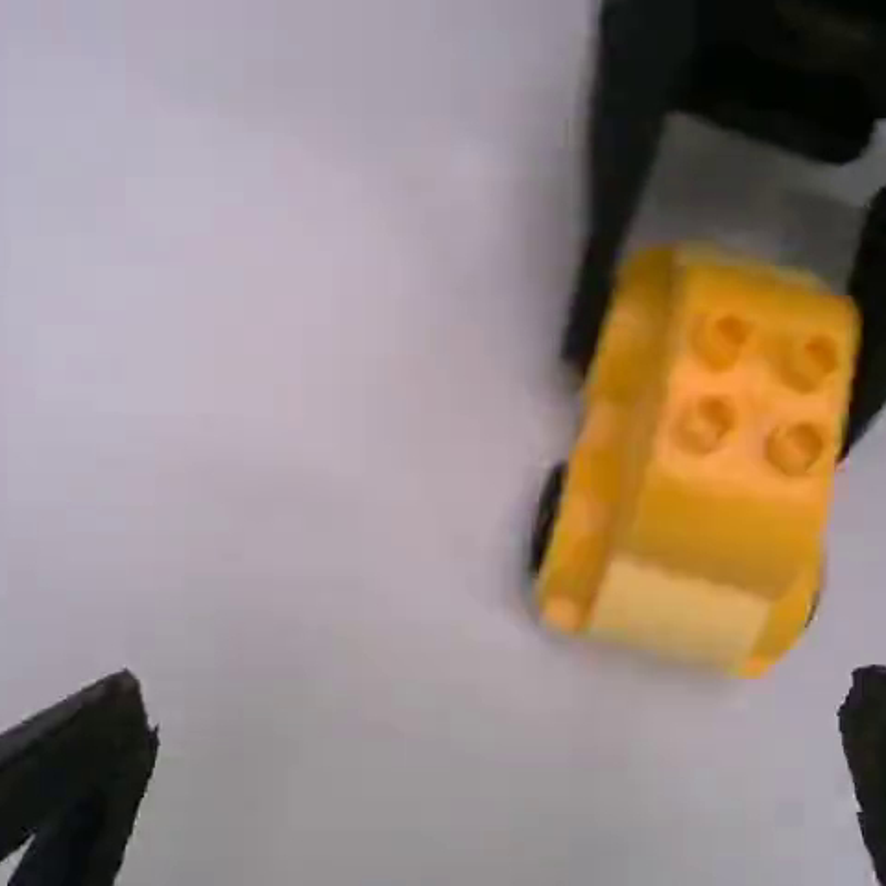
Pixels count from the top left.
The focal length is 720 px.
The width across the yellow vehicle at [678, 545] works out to 0.050 m.
